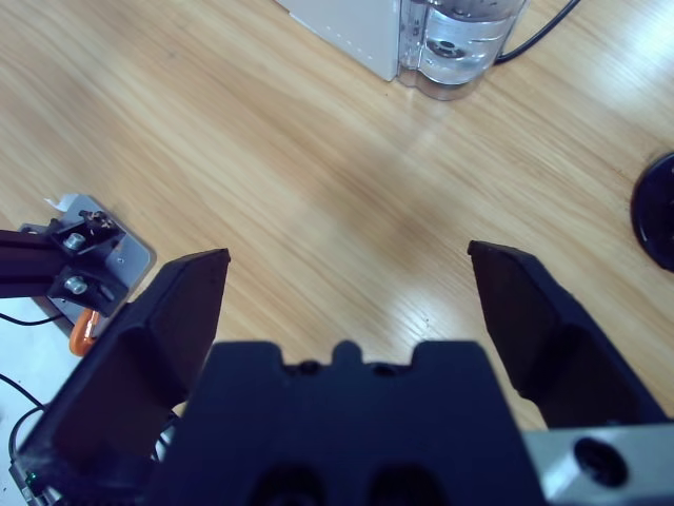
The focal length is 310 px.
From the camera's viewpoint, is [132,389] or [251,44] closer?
[132,389]

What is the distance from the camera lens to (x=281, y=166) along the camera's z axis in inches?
11.90

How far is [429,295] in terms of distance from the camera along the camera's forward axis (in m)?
0.28

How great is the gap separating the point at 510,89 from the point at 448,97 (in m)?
0.06

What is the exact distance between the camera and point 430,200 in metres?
0.28

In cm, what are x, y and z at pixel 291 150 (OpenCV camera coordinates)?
(-5.3, -11.4, 30.2)

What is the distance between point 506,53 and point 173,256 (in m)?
0.37

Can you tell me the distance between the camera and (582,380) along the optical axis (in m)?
0.07

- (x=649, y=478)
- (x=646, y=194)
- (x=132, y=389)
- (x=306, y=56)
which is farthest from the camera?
(x=306, y=56)

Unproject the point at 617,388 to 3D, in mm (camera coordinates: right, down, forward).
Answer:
(53, 24, 60)

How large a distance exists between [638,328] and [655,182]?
12.3 cm

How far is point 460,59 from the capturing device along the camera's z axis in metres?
0.23

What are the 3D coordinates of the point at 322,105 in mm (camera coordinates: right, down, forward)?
(-22, -155, 299)

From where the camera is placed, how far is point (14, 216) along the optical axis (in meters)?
0.34

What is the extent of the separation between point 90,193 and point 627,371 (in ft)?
1.42

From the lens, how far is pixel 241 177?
307 mm

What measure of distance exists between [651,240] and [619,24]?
0.651 ft

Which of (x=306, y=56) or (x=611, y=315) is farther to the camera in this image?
(x=306, y=56)

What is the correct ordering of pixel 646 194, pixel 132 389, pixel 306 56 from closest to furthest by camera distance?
pixel 132 389 → pixel 646 194 → pixel 306 56

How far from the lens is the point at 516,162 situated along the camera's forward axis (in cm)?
27.7

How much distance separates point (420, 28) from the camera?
21.8cm

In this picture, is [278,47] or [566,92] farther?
[278,47]
